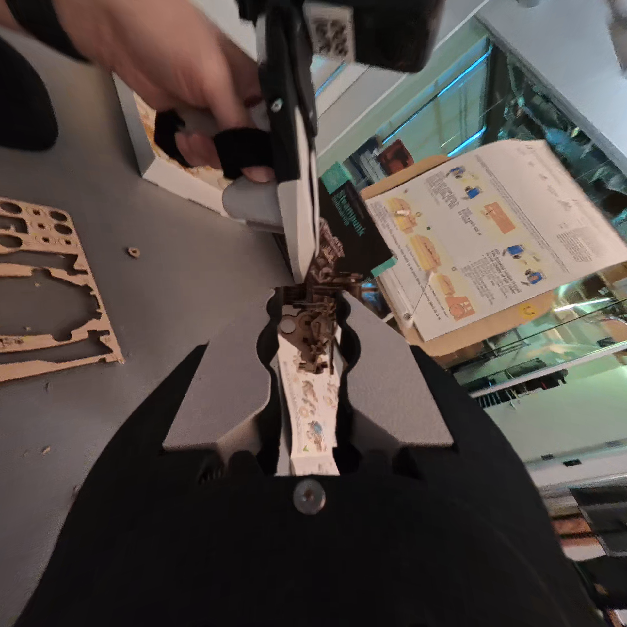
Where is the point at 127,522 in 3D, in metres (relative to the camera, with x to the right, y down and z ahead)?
(-0.035, 0.040, 0.050)

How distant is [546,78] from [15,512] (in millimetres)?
3584

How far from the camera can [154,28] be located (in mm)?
139

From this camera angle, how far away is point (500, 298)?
1.366ft

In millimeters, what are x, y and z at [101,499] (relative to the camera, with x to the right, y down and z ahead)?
(-43, 38, 53)

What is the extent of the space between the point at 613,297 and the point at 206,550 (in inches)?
216.42

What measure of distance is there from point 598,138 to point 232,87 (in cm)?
321.2

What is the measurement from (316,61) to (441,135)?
2635mm

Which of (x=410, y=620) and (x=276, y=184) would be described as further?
(x=276, y=184)

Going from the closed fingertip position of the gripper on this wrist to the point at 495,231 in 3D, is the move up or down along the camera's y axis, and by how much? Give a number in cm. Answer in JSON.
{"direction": "up", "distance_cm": 12.4}

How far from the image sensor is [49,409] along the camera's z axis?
5.96 inches

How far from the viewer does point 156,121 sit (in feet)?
0.600

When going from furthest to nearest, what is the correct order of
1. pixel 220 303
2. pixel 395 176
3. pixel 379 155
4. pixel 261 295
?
pixel 379 155
pixel 395 176
pixel 261 295
pixel 220 303

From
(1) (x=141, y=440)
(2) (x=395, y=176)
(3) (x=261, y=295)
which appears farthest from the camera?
(2) (x=395, y=176)

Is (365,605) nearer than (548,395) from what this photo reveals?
Yes

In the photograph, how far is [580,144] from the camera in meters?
2.681

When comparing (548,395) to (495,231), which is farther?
(548,395)

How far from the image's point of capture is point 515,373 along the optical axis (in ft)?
14.717

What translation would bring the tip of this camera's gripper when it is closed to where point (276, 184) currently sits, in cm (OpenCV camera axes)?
(-2.2, -6.9, 1.4)

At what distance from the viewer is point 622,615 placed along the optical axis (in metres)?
2.950

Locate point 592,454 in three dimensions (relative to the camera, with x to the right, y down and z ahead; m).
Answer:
(3.034, 1.532, 2.860)

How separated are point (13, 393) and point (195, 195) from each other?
286 millimetres

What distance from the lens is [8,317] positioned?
0.156 m

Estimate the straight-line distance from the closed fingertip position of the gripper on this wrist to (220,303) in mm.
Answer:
184

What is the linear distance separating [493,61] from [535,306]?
4717 millimetres

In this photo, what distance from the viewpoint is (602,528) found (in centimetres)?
145.7

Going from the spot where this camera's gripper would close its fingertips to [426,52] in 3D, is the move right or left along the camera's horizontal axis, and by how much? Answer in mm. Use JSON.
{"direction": "right", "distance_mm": 71}
